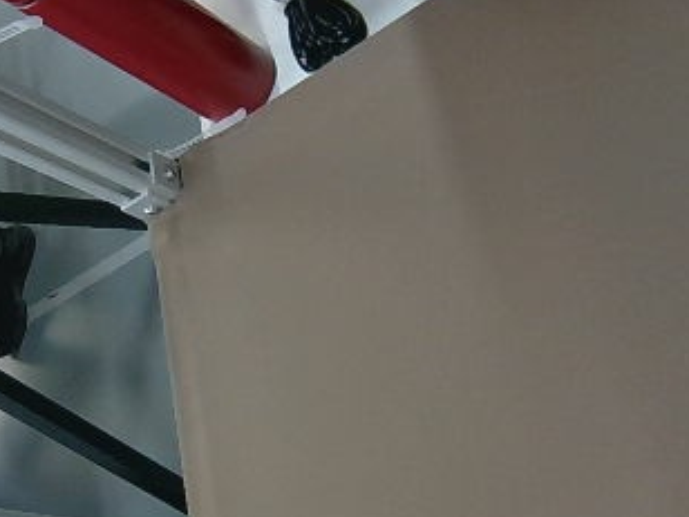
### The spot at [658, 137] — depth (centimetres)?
55.6

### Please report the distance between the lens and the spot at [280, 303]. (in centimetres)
69.1

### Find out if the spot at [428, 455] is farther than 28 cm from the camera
Yes

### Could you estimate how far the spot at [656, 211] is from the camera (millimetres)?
544

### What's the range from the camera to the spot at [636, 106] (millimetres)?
569

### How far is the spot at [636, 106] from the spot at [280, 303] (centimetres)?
25.0

